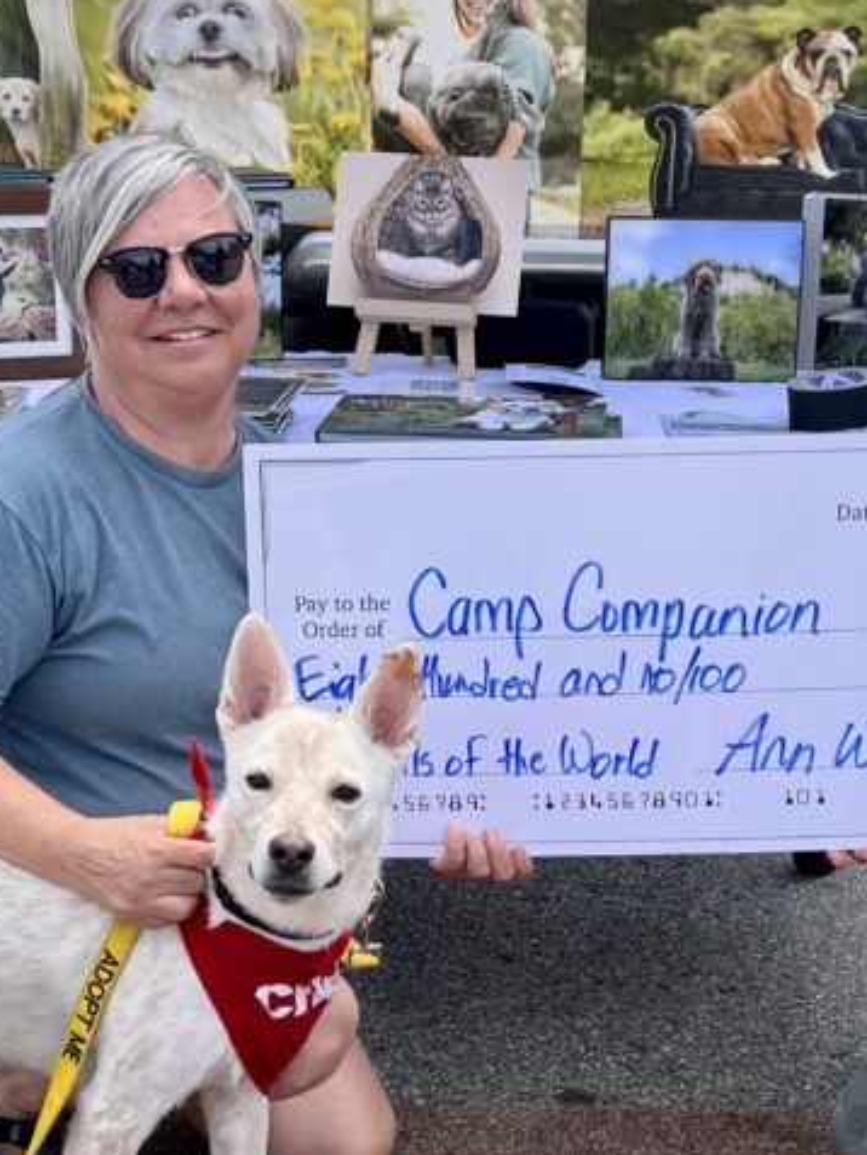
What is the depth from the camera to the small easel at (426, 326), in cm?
393.2
